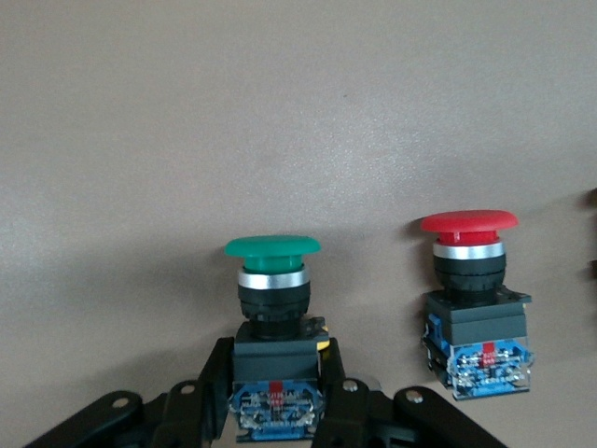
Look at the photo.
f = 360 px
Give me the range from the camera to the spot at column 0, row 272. 16.5 cm
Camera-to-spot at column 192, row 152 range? 16.7 cm
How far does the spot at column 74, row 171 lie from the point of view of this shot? 16.5 cm
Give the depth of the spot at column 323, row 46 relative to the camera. 16.8 cm
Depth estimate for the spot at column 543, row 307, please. 17.7 cm
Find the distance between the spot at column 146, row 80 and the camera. 16.5 cm
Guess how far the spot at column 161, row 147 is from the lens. 16.6 cm
